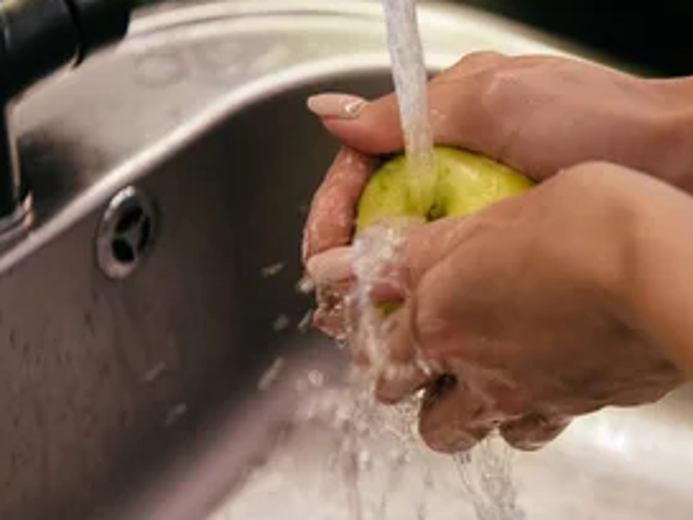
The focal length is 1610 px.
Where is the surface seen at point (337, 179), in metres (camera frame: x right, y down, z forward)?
(0.00, -0.03, 0.69)

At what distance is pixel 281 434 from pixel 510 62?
0.28 metres

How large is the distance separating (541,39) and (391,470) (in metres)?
0.25

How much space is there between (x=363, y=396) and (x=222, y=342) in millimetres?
102

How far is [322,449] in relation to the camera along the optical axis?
0.89m

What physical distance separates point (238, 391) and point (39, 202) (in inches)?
7.3

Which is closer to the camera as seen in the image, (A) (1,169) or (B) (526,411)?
(B) (526,411)

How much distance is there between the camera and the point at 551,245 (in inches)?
19.8

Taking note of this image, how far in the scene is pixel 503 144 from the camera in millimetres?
682

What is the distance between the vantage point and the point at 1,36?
2.32ft

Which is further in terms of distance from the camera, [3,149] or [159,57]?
[159,57]

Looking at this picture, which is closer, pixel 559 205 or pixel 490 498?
pixel 559 205

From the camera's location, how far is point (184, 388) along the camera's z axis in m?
0.87

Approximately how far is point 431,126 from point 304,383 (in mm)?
266

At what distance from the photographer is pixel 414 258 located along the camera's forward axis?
1.98ft

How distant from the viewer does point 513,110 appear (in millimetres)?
681

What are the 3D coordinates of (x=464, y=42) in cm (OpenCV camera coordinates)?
(7, -12, 90)

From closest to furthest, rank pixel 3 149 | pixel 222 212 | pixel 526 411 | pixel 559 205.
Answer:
1. pixel 559 205
2. pixel 526 411
3. pixel 3 149
4. pixel 222 212

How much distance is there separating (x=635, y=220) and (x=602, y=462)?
0.43 metres

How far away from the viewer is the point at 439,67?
873mm

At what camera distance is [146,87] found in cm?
85

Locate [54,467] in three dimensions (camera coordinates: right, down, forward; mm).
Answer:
(-142, 101, 796)

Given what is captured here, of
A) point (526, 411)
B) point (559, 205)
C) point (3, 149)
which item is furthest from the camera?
point (3, 149)
